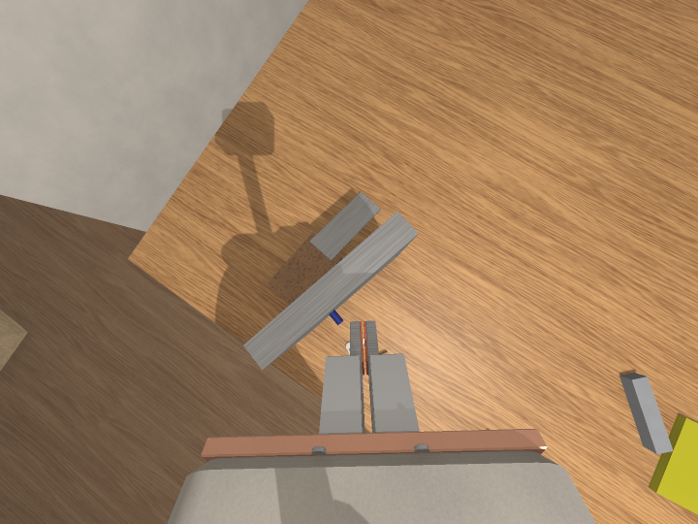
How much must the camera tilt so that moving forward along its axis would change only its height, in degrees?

~7°

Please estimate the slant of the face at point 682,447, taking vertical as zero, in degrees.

~90°

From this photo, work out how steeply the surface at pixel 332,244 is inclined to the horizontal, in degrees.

~15°

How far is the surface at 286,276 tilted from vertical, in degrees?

~90°

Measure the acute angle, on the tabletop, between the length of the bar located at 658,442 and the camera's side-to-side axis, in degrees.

~77°

